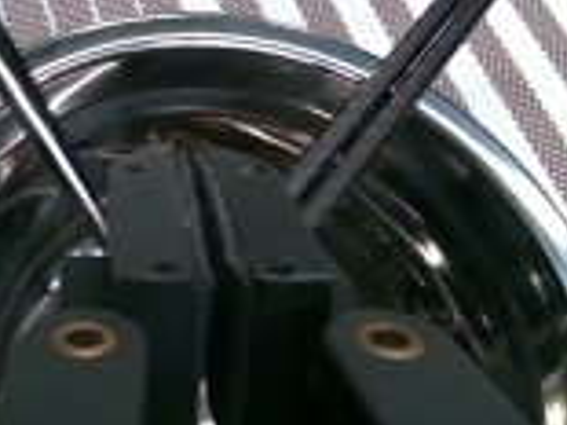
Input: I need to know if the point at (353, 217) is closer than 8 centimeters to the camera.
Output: nope
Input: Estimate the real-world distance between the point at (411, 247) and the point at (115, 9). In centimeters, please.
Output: Roughly 11 centimeters.
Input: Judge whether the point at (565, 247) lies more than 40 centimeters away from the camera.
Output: nope
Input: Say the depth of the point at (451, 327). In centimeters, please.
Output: 17 centimeters, roughly.
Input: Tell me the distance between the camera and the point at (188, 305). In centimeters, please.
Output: 8 centimeters, roughly.
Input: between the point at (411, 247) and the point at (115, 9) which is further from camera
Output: That would be the point at (115, 9).
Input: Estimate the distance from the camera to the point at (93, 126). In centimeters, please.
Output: Maybe 16 centimeters.
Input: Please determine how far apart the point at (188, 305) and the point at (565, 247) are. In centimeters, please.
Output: About 10 centimeters.
